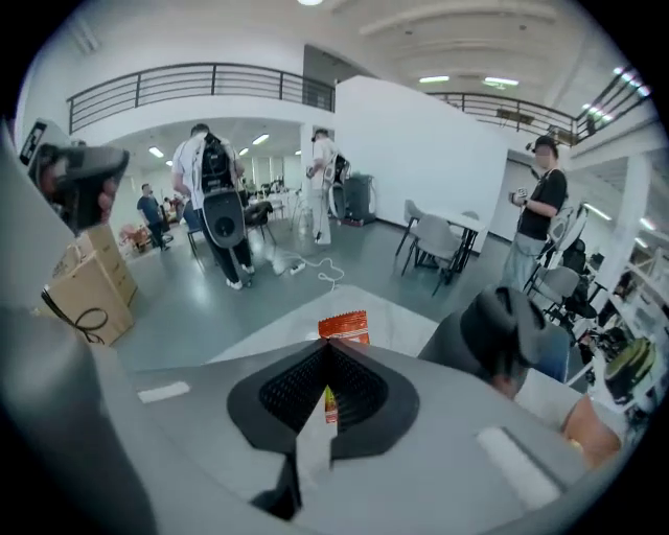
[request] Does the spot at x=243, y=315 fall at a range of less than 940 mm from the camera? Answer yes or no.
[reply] no
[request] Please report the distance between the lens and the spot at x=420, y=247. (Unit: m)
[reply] Around 1.509 m.
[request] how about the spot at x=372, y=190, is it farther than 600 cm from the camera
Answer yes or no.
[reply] no
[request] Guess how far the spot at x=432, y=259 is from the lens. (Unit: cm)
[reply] 197.8 cm, roughly.
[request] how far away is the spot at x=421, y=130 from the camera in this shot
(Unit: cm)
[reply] The camera is 206.3 cm from the spot at x=421, y=130.
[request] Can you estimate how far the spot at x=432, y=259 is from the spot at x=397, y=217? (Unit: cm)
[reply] Straight line: 147.8 cm.
